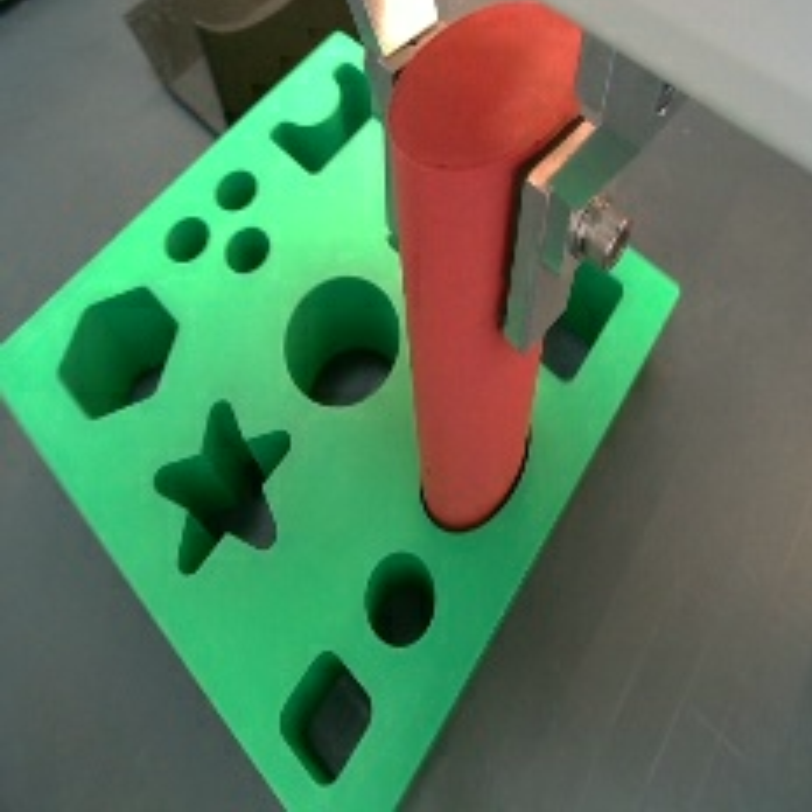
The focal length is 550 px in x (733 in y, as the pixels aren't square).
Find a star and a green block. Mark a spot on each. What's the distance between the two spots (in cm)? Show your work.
Star: pixel (218, 491), depth ≈ 25.1 cm
Green block: pixel (278, 533), depth ≈ 21.7 cm
Offset in the image plane ≈ 3.8 cm
Depth offset = 25.1 − 21.7 = 3.4 cm
Distance = √(offset in the image plane² + depth offset²) = √(3.8² + 3.4²) = 5.1 cm
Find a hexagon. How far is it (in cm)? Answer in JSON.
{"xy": [117, 355], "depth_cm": 27.8}
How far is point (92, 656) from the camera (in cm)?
24.6
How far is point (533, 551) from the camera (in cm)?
21.4
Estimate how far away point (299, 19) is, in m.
0.346
